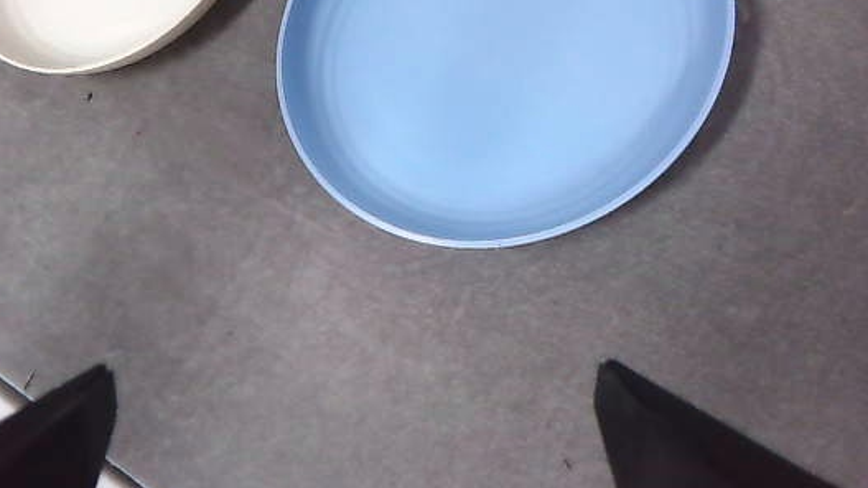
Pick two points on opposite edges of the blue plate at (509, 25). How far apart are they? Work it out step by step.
True size ~ 19.7 cm
Opposite edges: (280, 41), (732, 41)
Size in the image = 732 - 280 = 452 px
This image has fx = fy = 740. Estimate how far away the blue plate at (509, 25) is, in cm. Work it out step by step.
Depth = focal length * true size / size in the image = 740 * 19.7 / 452 = 32.3 cm
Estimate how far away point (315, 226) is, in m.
0.36
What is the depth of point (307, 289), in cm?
35.1
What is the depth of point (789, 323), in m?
0.28
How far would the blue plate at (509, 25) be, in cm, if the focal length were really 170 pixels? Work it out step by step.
Depth = focal length * true size / size in the image = 170 * 19.7 / 452 = 7.4 cm
